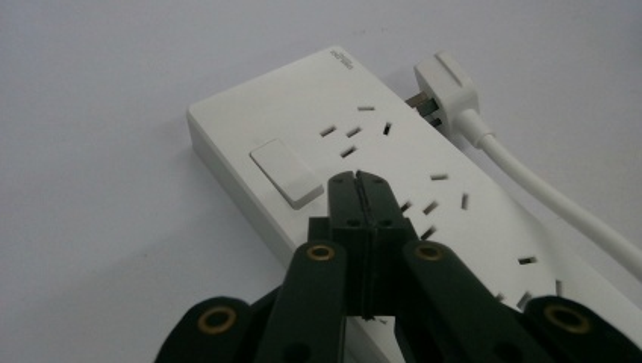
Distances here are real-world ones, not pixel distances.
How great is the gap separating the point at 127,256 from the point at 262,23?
158 mm

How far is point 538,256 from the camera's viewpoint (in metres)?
0.120

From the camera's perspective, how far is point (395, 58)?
209mm

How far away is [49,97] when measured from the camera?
0.153 meters

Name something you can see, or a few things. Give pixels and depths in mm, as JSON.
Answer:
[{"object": "switch", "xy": [286, 173], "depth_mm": 120}]

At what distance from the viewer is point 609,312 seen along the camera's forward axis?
114 mm

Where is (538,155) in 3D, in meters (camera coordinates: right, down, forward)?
(0.123, -0.015, 0.183)

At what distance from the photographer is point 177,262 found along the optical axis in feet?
0.404

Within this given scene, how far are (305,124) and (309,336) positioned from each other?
9.9cm

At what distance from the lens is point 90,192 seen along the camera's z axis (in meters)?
0.132

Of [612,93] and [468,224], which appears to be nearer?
[468,224]

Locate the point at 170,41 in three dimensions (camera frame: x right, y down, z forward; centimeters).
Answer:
(-8.5, -7.9, 18.5)

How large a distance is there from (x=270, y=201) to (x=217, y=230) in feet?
0.103

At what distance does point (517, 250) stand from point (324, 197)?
0.242 ft

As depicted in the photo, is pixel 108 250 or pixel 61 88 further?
pixel 61 88

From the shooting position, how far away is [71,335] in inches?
4.17

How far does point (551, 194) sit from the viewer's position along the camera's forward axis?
4.71 inches

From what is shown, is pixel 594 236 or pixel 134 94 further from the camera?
pixel 134 94
